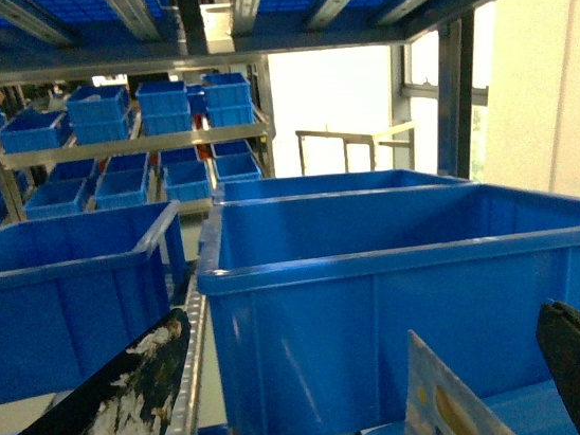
left shift needed to align gripper with the blue bin at pixel [315, 305]? True or false?
Answer: true
Along the approach direction, how far must the gripper still advance to reach the blue bin at pixel [315, 305]?
Answer: The fingertips would draw even with the blue bin at pixel [315, 305] after a forward move of 18.9 centimeters.
